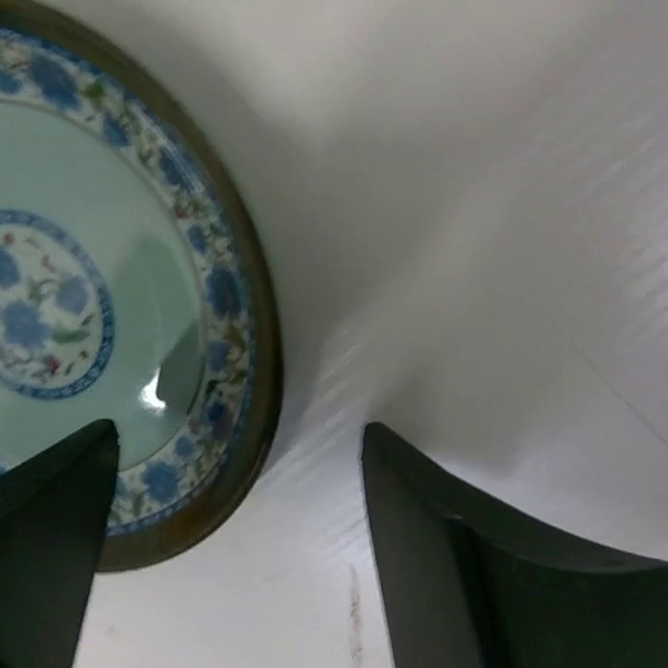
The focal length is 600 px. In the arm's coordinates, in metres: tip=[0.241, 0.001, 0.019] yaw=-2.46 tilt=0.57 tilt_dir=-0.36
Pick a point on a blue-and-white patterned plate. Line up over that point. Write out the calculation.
Blue-and-white patterned plate: at (23, 266)
Spot straight below the gripper: (237, 436)
Gap right in the picture ~ -0.061 m
Gap up in the picture ~ 0.038 m
Picture right, in the arm's axes = (cos(yaw), sin(yaw)) = (cos(-2.46), sin(-2.46)) = (-0.777, -0.630)
Picture up, in the arm's axes = (-sin(yaw), cos(yaw)) = (0.630, -0.777)
Move = gap right * picture right + gap up * picture up = -0.061 * (-0.777, -0.630) + 0.038 * (0.630, -0.777) = (0.071, 0.009) m
Target = tip + move = (0.241, 0.001) + (0.071, 0.009) = (0.312, 0.010) m
Distance to move = sqrt(0.071**2 + 0.009**2) = 0.072 m
Lined up before the move (within 0.02 m)? 0.072 >= 0.02, so no
